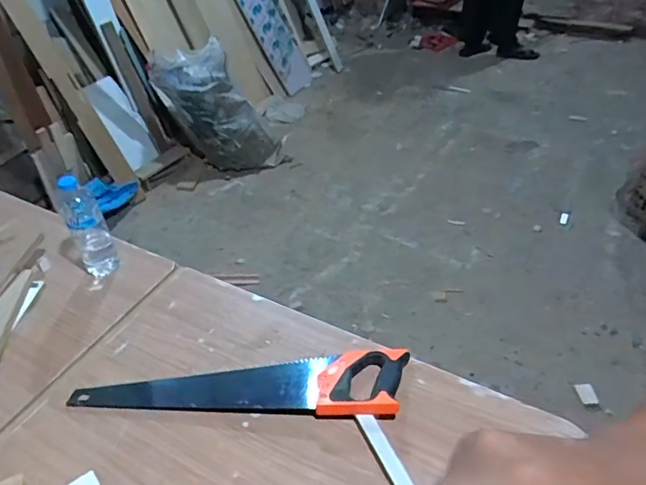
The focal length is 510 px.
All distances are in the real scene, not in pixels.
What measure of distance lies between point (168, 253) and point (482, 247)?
4.542ft

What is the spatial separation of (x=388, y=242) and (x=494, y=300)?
19.89 inches

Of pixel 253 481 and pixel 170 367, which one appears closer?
pixel 253 481

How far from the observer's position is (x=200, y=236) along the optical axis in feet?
7.677

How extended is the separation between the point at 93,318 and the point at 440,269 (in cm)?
148.2

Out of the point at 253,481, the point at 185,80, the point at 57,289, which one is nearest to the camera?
the point at 253,481

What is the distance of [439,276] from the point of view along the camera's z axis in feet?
6.827

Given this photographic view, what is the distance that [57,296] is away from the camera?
98.4 centimetres

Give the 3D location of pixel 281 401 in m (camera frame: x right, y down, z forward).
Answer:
(-0.063, 0.239, 0.773)

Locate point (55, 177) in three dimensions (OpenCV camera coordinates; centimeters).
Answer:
(-123.9, -30.2, 234.2)

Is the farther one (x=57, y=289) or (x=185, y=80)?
(x=185, y=80)

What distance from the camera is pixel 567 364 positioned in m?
1.720

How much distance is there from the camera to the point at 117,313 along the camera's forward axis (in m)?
0.956

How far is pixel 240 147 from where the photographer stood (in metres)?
2.649

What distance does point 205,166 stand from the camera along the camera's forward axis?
273.4 centimetres

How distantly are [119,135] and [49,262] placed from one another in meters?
1.846

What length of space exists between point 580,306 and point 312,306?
98.4 cm

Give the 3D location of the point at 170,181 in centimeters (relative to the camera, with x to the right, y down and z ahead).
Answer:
(-79.1, -31.5, 264.1)

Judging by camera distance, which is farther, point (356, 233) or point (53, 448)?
point (356, 233)

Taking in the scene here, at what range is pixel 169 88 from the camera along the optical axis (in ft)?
8.323

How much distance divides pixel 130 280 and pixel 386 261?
128.8 cm

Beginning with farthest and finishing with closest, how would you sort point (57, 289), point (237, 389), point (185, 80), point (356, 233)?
point (185, 80)
point (356, 233)
point (57, 289)
point (237, 389)

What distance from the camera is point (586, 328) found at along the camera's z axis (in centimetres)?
184.6
